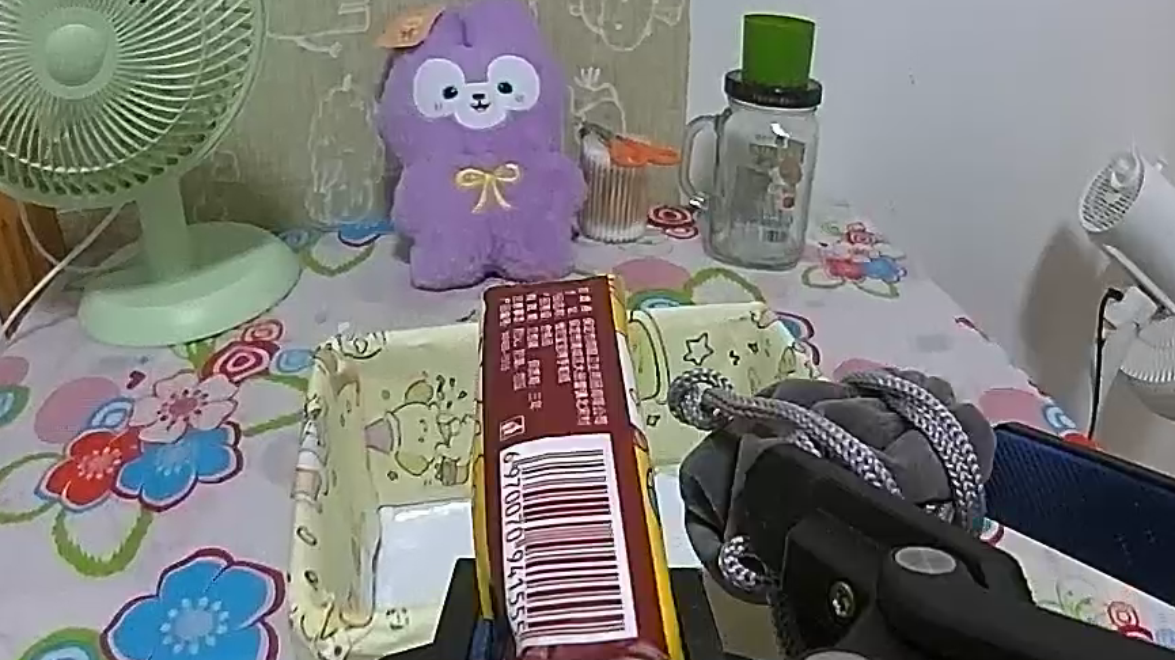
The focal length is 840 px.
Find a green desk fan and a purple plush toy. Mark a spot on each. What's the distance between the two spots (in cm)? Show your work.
Green desk fan: pixel (87, 35), depth: about 36.4 cm
Purple plush toy: pixel (473, 109), depth: about 56.0 cm
Offset across the image: about 18.8 cm
Depth offset = 56.0 - 36.4 = 19.6 cm
Distance = sqrt(offset across the image^2 + depth offset^2) = sqrt(18.8^2 + 19.6^2) = 27.2 cm
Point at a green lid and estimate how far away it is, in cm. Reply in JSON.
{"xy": [774, 42], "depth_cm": 53.5}
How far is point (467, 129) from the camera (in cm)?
55.7
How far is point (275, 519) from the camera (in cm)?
38.0
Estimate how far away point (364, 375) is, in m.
0.33
